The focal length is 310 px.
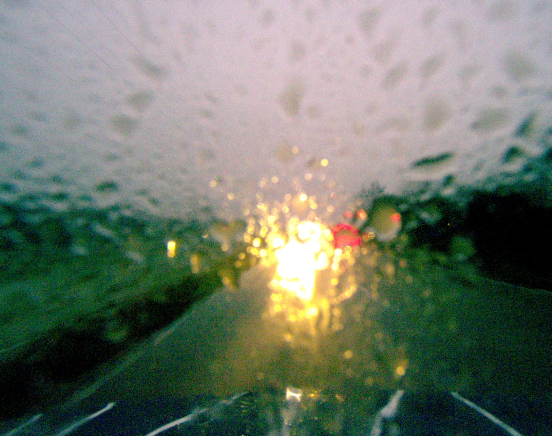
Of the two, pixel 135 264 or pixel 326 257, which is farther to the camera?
pixel 135 264

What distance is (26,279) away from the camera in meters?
40.2

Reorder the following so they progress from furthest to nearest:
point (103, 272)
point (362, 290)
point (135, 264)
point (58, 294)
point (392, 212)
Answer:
point (135, 264) > point (103, 272) > point (392, 212) > point (58, 294) > point (362, 290)

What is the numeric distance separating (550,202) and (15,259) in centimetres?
8645

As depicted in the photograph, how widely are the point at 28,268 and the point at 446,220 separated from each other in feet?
202

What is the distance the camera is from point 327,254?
23.4 meters

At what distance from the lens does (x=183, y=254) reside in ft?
254

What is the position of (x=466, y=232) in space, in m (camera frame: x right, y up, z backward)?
(12.02, -0.96, -18.52)

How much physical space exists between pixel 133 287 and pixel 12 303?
28.8 feet

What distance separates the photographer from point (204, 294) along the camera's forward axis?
8868 millimetres

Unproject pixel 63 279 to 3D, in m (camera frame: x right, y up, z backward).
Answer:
(-25.48, -7.59, -39.10)

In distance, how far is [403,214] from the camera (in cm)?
3127

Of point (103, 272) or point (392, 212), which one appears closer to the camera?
point (392, 212)

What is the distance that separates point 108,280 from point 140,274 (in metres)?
4.56

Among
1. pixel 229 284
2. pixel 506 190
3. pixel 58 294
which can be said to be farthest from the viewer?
pixel 58 294

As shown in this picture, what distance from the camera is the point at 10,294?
96.7ft

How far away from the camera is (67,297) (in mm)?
27289

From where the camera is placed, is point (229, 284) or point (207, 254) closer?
point (229, 284)

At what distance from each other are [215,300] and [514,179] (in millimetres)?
15636

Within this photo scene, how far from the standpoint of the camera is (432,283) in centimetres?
919

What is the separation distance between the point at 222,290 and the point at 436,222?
20651mm

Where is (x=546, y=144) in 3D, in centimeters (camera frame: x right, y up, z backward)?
(1178, 317, -1280)

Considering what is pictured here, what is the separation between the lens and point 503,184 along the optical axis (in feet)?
52.2
